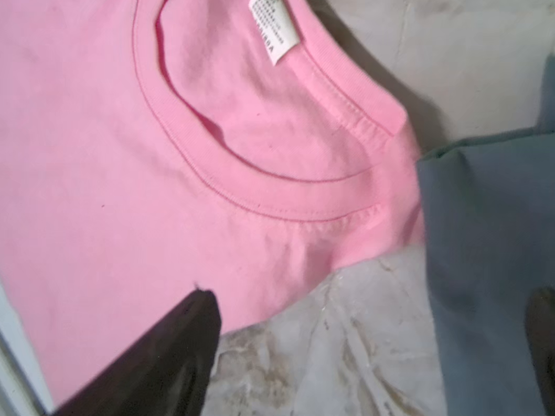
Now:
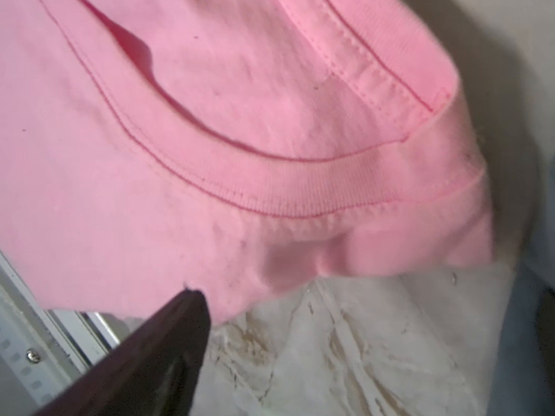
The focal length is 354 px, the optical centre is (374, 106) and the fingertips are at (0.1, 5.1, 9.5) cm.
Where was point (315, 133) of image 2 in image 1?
[333, 162]
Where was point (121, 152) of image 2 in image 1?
[199, 198]
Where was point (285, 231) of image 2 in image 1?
[316, 231]
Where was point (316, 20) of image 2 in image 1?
[331, 97]
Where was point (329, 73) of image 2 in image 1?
[339, 125]
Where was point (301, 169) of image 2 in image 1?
[325, 187]
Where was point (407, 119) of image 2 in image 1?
[384, 147]
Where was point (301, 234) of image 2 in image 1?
[326, 233]
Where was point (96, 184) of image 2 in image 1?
[168, 233]
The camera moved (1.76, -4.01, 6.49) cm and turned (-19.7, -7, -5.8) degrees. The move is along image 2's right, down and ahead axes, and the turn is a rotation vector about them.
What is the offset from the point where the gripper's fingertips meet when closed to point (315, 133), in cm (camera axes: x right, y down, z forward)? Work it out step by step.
Same point in image 1: (333, 162)
Lens distortion: small
With the camera's turn undone = (333, 162) rotated by (19.7, 7, 5.8) degrees = (377, 37)
Disparity in y = 37 - 133 = -96 px
Pixels from centre = 37 - 106 = -69 px
Depth = (focal length * move down - pixels from centre * move ahead) / disparity = (354 * (-4.01) - (-69) * 6.49) / (-96) = (-1419.54 - (-447.81)) / (-96) = -971.73 / (-96) = 10.1 cm
Right of the camera = (x - centre x) * depth / focal length = (315 - 374) * 10.1 / 354 = -1.7 cm
Down from the camera = (y - centre y) * depth / focal length = (133 - 106) * 10.1 / 354 = 0.8 cm
Offset = (right, down, depth) - fingertips = (-1.7, 0.8, 10.1) - (0.1, 5.1, 9.5) = (-1.8, -4.3, 0.6) cm
Would the fingertips close on that exact spot? no
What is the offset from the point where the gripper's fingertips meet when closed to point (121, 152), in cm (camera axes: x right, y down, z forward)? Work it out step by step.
Same point in image 1: (199, 198)
Lens distortion: small
With the camera's turn undone = (199, 198) rotated by (19.7, 7, 5.8) degrees = (251, 58)
Disparity in x = 251 - 121 = 130 px
Pixels from centre = 251 - 374 = -123 px
Depth = (focal length * move right - pixels from centre * move ahead) / disparity = (354 * 1.76 - (-123) * 6.49) / 130 = (623.04 - (-798.27)) / 130 = 1421.31 / 130 = 10.9 cm
Right of the camera = (x - centre x) * depth / focal length = (121 - 374) * 10.9 / 354 = -7.8 cm
Down from the camera = (y - centre y) * depth / focal length = (152 - 106) * 10.9 / 354 = 1.4 cm
Offset = (right, down, depth) - fingertips = (-7.8, 1.4, 10.9) - (0.1, 5.1, 9.5) = (-7.9, -3.7, 1.4) cm
Would the fingertips close on that exact spot? no
